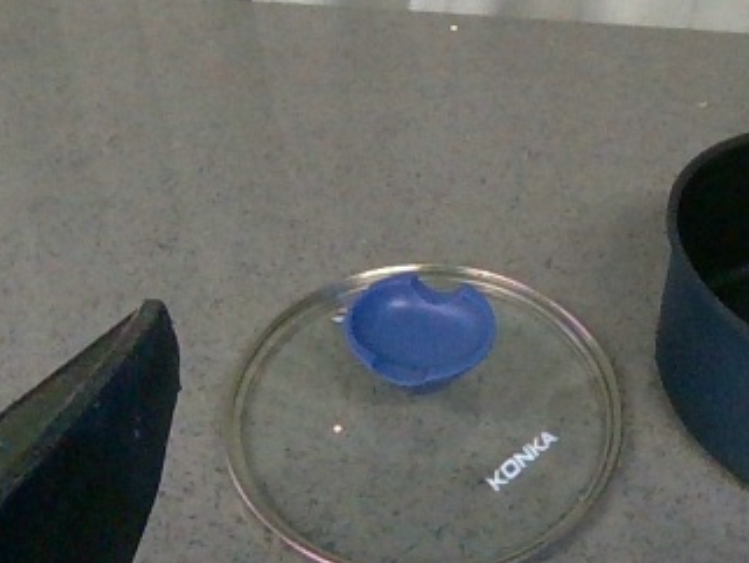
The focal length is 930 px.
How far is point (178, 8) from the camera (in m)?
0.76
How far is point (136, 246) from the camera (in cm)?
49.7
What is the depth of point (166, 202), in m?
0.53
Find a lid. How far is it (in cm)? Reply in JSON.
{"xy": [428, 456], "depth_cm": 38.1}
